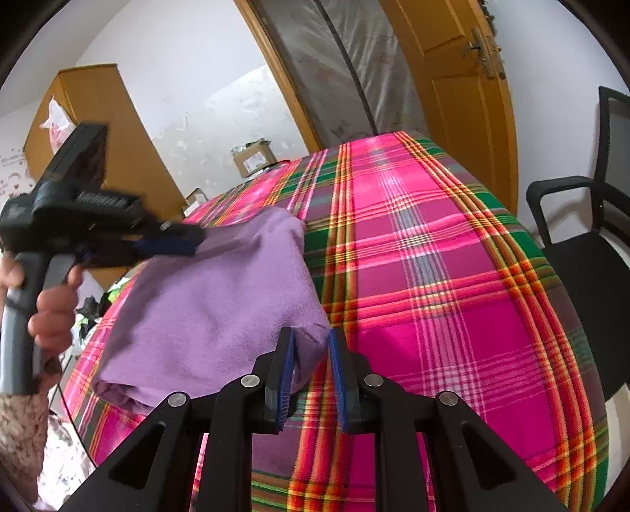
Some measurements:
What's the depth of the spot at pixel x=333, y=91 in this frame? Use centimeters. 129.4 centimeters
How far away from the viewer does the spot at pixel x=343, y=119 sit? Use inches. 56.2 inches
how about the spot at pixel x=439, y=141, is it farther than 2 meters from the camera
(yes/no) no
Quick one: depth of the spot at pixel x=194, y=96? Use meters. 1.085 meters
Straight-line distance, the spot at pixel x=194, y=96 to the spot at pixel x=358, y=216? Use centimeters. 151.6 centimeters
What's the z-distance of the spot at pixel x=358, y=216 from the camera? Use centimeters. 27.9 centimeters
